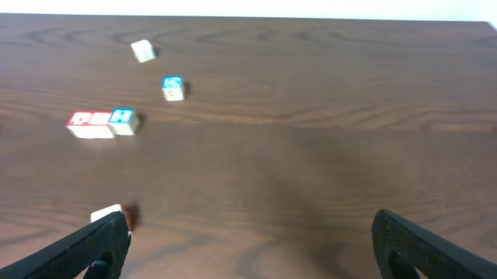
gripper advance to level with the block located at (173, 90) ... 349 millimeters
gripper advance to level with the cube located at (87, 126) ... 276 millimeters
left/right shift for the cube located at (87, 126) ... left by 241 millimeters
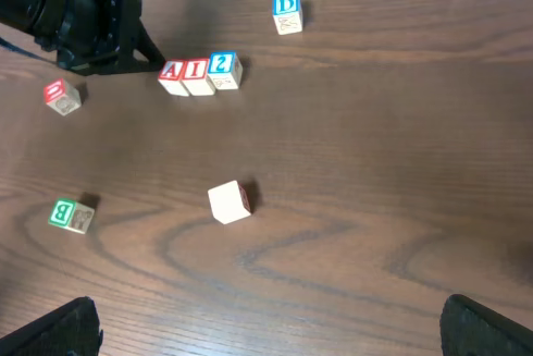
gripper advance to level with the red-faced cube located at (174, 66) ... 367 millimeters
gripper advance to level with the block located at (227, 195) ... 238 millimeters
left/right shift for the block located at (227, 195) ... left by 37 millimeters
